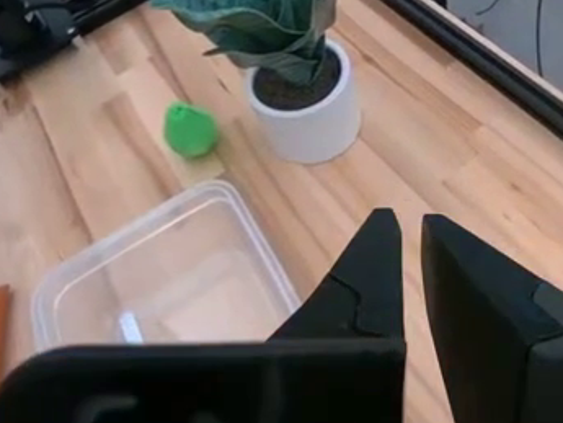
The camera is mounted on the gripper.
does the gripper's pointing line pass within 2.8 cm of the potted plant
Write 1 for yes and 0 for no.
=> 0
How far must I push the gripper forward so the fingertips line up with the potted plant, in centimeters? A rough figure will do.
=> approximately 30 cm
